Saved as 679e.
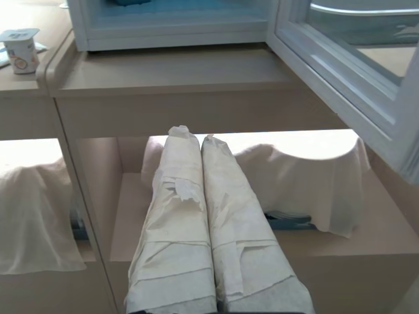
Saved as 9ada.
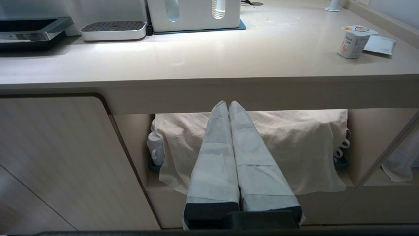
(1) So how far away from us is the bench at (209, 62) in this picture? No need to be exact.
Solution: Estimated at 52 cm.
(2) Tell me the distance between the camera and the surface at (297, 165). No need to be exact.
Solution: It's 80 cm away.
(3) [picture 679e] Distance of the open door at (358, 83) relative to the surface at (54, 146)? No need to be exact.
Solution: Close to 70 cm.
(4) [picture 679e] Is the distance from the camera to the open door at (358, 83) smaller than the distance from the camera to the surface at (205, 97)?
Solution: Yep
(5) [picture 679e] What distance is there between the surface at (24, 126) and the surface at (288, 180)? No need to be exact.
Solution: Estimated: 58 cm.
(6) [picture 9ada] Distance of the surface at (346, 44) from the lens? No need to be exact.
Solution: Close to 51 cm.
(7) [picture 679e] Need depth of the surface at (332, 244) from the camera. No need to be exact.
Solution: 93 cm from the camera.
